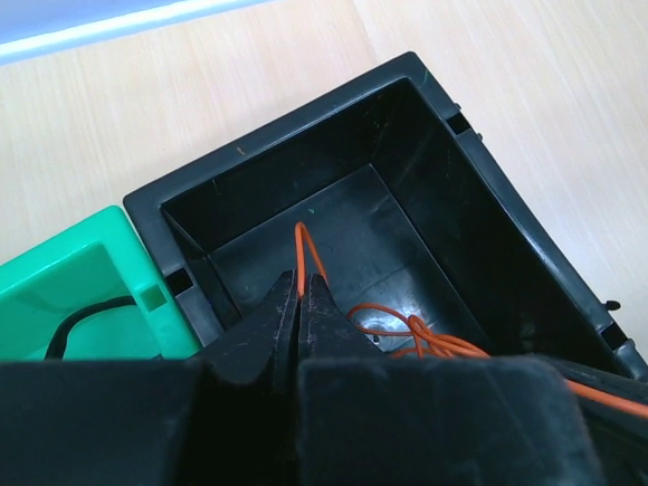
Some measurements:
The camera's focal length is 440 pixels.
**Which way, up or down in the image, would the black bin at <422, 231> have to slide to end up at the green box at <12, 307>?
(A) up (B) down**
(B) down

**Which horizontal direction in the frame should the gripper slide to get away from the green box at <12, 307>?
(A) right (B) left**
(A) right

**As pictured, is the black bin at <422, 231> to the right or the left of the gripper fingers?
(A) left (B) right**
(B) right

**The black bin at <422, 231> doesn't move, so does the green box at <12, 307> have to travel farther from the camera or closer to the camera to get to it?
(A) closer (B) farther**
(B) farther

